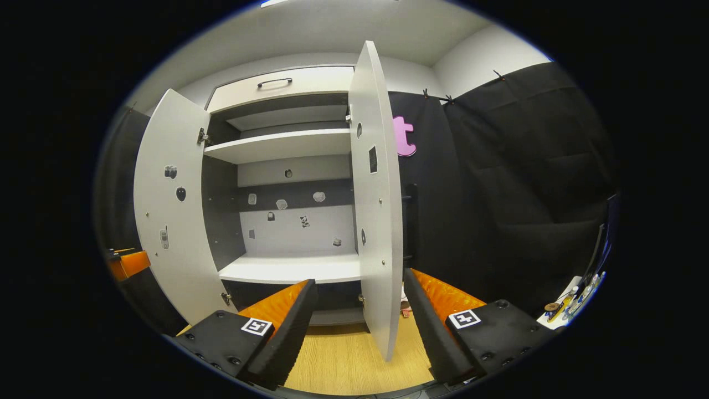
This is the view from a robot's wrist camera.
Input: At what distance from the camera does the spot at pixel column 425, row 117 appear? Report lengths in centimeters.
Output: 41.7 cm.
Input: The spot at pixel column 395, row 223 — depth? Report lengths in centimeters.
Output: 9.9 cm.
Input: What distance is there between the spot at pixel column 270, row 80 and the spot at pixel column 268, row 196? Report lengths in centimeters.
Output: 23.9 cm.
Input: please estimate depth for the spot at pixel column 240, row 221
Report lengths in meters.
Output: 0.297 m.
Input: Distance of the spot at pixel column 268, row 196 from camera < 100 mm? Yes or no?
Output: No.
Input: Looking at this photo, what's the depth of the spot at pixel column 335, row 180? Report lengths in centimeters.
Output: 34.2 cm.
